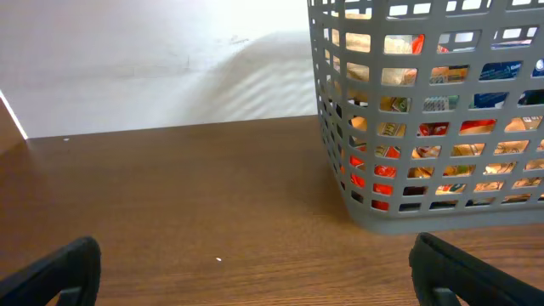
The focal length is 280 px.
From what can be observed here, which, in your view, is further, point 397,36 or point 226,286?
point 226,286

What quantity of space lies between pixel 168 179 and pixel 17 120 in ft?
1.445

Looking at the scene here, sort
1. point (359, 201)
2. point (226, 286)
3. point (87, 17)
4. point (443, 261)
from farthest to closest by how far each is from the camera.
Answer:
point (87, 17) > point (359, 201) > point (226, 286) > point (443, 261)

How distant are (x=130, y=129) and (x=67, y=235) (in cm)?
32.3

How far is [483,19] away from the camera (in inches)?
6.77

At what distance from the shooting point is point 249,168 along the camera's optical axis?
0.454m

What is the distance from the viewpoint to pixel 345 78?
0.231m

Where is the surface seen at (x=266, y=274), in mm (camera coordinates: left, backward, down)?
(6, -283, 124)

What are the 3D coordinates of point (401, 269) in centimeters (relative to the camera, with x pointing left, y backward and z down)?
(-13.1, -27.7, 11.7)

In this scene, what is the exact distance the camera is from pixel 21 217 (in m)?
0.389

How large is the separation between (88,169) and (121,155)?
6.0 centimetres

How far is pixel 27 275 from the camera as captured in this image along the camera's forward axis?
0.064 metres

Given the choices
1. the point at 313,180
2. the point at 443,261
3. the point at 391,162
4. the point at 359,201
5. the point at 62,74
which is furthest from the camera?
the point at 62,74

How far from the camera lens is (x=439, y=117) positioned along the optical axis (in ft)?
0.700

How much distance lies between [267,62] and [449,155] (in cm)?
41.3

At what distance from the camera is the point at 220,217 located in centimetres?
36.1

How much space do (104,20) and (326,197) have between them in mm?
518

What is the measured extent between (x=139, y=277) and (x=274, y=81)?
0.434 meters

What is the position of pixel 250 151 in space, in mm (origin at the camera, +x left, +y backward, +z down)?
(41, -503, -4)

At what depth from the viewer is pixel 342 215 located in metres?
0.348

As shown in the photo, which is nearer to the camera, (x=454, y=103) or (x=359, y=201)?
(x=454, y=103)

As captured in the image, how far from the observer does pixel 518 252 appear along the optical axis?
0.931 feet

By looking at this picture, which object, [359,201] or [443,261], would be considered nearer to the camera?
[443,261]
